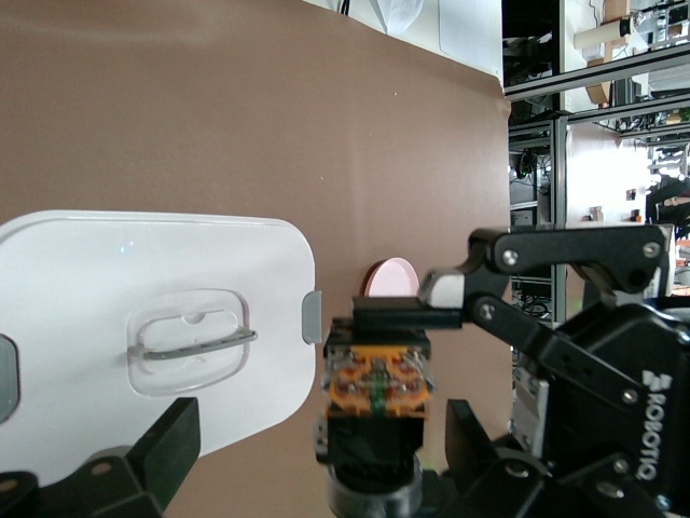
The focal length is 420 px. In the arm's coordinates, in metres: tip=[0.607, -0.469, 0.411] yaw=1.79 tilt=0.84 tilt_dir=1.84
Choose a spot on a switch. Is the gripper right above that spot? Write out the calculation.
Switch: pixel (378, 390)
Spot straight below the gripper: (322, 421)
Gap right in the picture: about 0.006 m
Gap up in the picture: about 0.016 m
Picture right, in the arm's axes = (cos(yaw), sin(yaw)) = (cos(1.79), sin(1.79)) = (-0.217, 0.976)
Picture up, in the arm's axes = (-sin(yaw), cos(yaw)) = (-0.976, -0.217)
Move = gap right * picture right + gap up * picture up = 0.006 * (-0.217, 0.976) + 0.016 * (-0.976, -0.217) = (-0.017, 0.002) m
Goal = tip + move = (0.607, -0.469) + (-0.017, 0.002) = (0.590, -0.467) m
Length of the move = sqrt((-0.017)^2 + 0.002^2) = 0.017 m
Lined up (within 0.02 m)? 0.017 < 0.02, so yes
